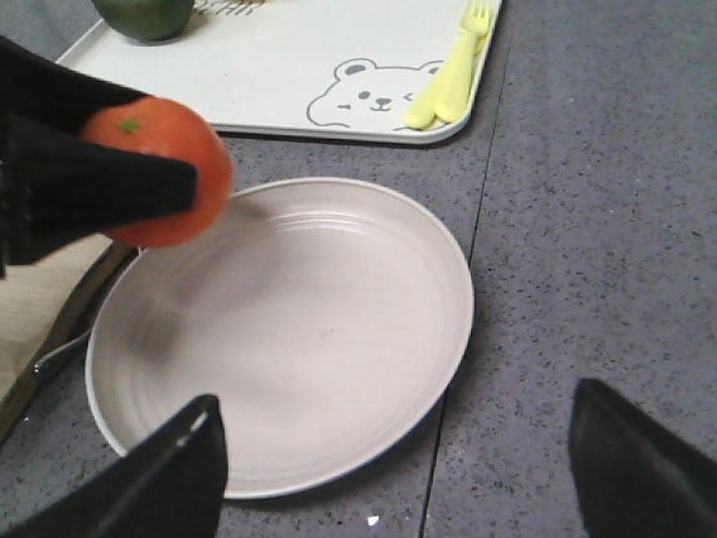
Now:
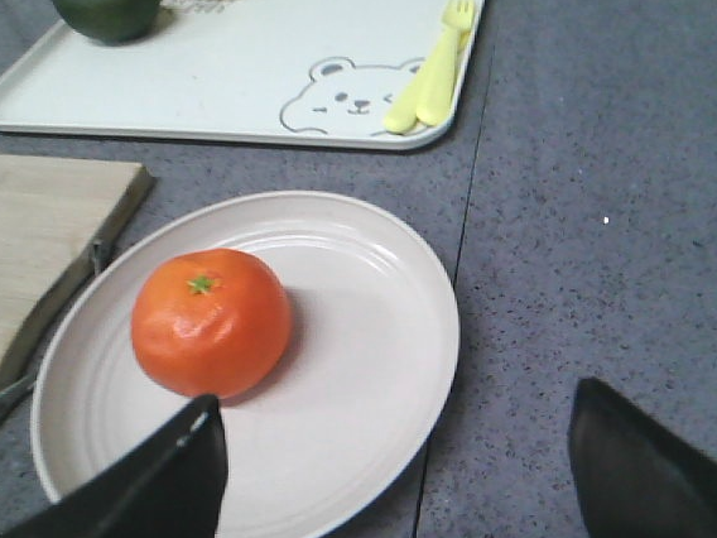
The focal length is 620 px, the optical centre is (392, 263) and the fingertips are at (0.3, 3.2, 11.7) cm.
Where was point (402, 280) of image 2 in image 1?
[420, 262]
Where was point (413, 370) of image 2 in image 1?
[430, 340]
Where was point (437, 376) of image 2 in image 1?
[451, 348]
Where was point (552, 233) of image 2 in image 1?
[560, 221]
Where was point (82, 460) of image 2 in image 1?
[131, 411]
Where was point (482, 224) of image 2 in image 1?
[496, 212]
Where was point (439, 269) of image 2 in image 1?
[457, 253]
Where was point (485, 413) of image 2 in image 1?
[496, 378]
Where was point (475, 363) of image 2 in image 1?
[487, 335]
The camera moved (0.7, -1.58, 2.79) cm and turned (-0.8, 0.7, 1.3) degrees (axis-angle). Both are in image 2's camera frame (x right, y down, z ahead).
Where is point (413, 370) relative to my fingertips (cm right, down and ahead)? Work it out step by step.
In image 1: (430, 340)
Lens distortion: small
Corrected for the turn = (430, 340) rotated by (0.8, -0.7, -1.3) degrees = (424, 330)
Shift in y = 330 - 370 = -40 px
Pixels from centre = 330 - 263 = 67 px
Depth = (focal length × move down - pixels from centre × move ahead) / shift = (620 × (-1.58) - 67 × 2.79) / (-40) = (-979.6 - 186.93) / (-40) = -1166.53 / (-40) = 29.2 cm
Right of the camera = (x - centre x) × depth / focal length = (413 - 392) × 29.2 / 620 = 1.0 cm
Down from the camera = (y - centre y) × depth / focal length = (370 - 263) × 29.2 / 620 = 5.0 cm
Offset = (right, down, depth) - fingertips = (1.0, 5.0, 29.2) - (0.3, 3.2, 11.7) = (0.7, 1.8, 17.5) cm
Is that point where the fingertips would close? no
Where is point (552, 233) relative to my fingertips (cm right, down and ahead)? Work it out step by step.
In image 1: (560, 221)
Lens distortion: small
Corrected for the turn = (560, 221) rotated by (0.8, -0.7, -1.3) degrees = (551, 209)
Shift in y = 209 - 233 = -24 px
Pixels from centre = 209 - 263 = -54 px
Depth = (focal length × move down - pixels from centre × move ahead) / shift = (620 × (-1.58) - (-54) × 2.79) / (-24) = (-979.6 - (-150.66)) / (-24) = -828.94 / (-24) = 34.5 cm
Right of the camera = (x - centre x) × depth / focal length = (552 - 392) × 34.5 / 620 = 8.9 cm
Down from the camera = (y - centre y) × depth / focal length = (233 - 263) × 34.5 / 620 = -1.7 cm
Offset = (right, down, depth) - fingertips = (8.9, -1.7, 34.5) - (0.3, 3.2, 11.7) = (8.6, -4.9, 22.8) cm
Is that point where the fingertips would close? no
